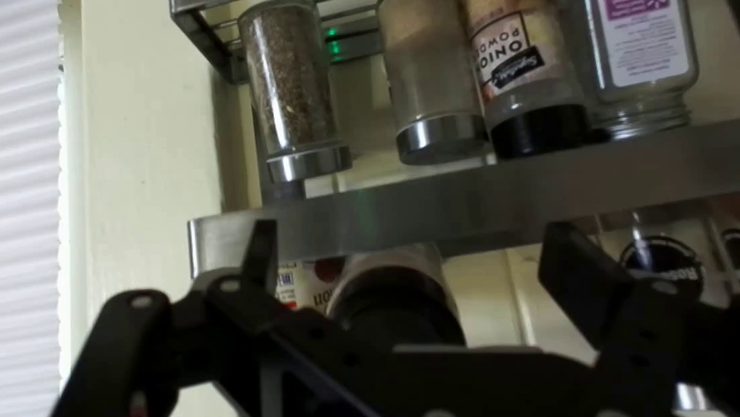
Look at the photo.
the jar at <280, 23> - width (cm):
4.0
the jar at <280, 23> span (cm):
8.9
